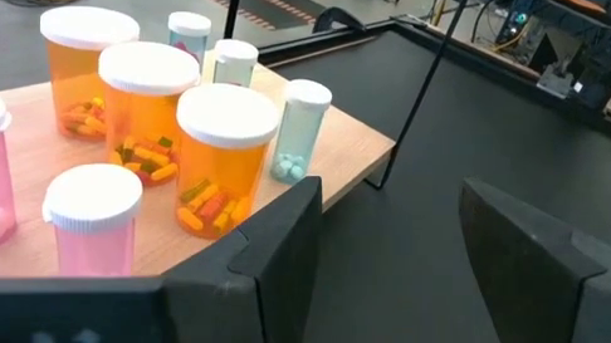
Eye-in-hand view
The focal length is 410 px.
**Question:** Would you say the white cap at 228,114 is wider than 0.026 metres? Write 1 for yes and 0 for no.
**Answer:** 1

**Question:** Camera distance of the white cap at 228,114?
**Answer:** 18.6 centimetres

